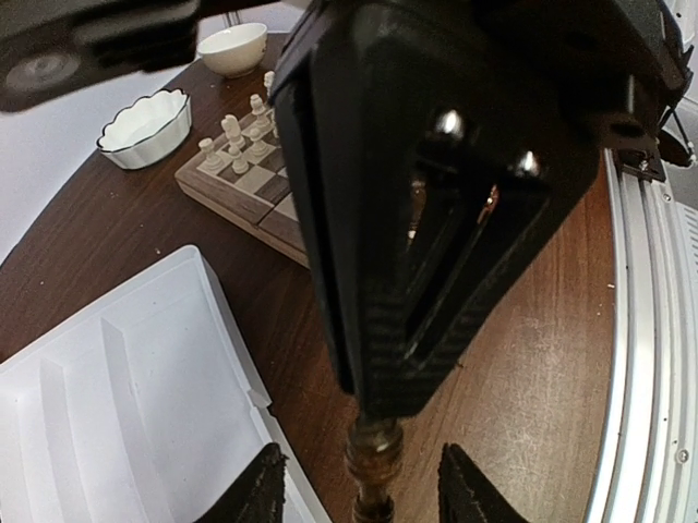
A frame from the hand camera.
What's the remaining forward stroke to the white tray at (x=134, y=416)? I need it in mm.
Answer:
98
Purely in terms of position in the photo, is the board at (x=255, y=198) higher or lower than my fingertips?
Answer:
higher
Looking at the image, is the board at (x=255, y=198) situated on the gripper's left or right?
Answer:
left
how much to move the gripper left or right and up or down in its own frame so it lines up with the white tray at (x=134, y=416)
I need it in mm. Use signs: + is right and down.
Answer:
(-173, 107)
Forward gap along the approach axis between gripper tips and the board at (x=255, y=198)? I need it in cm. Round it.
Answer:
25
